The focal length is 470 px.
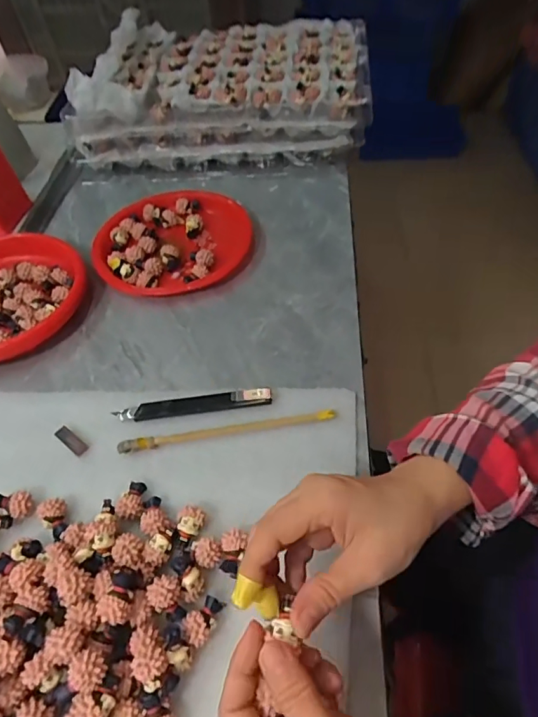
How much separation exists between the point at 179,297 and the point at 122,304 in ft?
0.224

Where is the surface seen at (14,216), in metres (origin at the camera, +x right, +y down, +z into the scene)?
(-0.346, -0.193, 0.636)

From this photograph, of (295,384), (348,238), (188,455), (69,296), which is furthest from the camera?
(348,238)

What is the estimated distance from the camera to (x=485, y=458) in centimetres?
29.4

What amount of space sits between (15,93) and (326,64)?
0.621 meters

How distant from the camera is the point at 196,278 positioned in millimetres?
518

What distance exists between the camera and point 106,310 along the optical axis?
0.527 meters

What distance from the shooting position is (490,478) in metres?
0.295

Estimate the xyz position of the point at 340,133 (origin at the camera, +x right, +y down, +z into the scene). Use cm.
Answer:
(9.7, -30.7, 63.7)

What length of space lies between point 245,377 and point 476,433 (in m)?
0.209

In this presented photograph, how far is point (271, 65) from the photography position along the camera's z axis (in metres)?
0.703

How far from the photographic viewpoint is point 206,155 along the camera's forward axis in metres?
0.684

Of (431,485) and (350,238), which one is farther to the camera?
(350,238)

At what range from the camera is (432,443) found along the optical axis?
0.309 m

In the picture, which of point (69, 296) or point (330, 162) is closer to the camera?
point (69, 296)

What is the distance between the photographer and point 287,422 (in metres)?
0.399

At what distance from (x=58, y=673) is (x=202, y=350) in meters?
0.276

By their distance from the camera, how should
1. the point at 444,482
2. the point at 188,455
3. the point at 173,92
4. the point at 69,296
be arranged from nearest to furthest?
the point at 444,482 < the point at 188,455 < the point at 69,296 < the point at 173,92

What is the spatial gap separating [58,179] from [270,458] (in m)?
0.562

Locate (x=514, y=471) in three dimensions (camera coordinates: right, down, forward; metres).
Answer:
(0.155, 0.072, 0.295)

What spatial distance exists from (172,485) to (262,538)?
0.470 ft

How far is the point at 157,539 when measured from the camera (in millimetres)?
335

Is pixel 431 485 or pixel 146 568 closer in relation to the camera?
pixel 431 485
